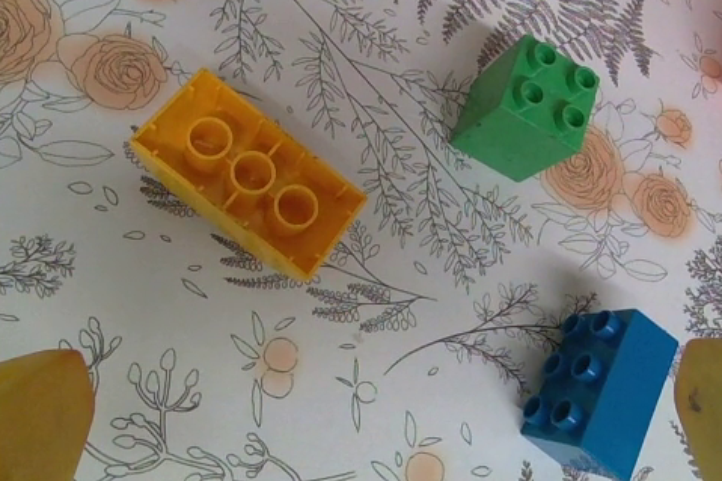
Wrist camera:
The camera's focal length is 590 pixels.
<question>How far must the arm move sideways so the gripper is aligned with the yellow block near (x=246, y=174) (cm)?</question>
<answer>Left 4.0 cm</answer>
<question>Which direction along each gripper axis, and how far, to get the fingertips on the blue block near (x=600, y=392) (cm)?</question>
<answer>Right 6.7 cm, down 6.7 cm, forward 5.7 cm</answer>
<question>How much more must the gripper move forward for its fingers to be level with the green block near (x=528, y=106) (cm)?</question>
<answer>10.5 cm</answer>
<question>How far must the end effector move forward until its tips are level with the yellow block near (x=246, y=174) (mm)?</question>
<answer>88 mm</answer>
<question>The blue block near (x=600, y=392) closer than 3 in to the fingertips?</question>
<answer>No</answer>
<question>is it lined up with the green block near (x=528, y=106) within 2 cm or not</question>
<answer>No</answer>
